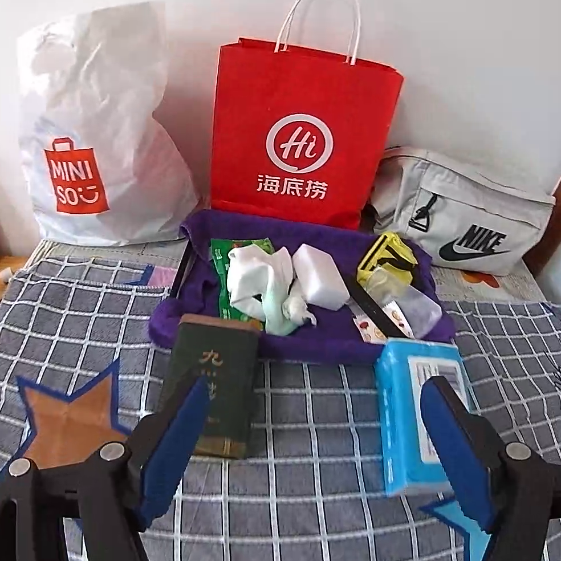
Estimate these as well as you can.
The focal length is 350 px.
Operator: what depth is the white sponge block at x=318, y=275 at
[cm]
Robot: 42.5 cm
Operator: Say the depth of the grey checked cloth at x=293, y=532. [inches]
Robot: 10.1 in
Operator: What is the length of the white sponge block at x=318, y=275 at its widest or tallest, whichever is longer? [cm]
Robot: 9.1 cm
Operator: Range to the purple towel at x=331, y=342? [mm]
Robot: 370 mm
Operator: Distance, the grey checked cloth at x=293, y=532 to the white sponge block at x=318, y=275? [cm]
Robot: 28.8 cm
